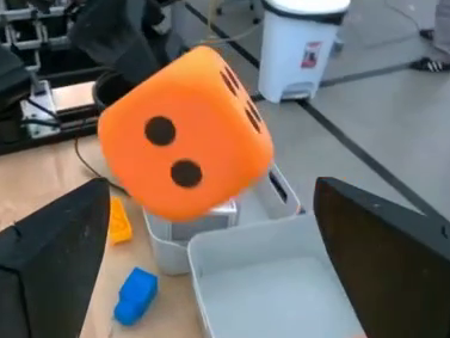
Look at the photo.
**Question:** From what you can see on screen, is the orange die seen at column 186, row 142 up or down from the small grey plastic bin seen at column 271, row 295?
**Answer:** Up

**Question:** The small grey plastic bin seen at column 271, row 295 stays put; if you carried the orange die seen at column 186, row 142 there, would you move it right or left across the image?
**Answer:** Right

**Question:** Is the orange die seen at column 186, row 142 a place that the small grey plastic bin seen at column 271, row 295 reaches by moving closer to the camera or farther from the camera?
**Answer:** Closer

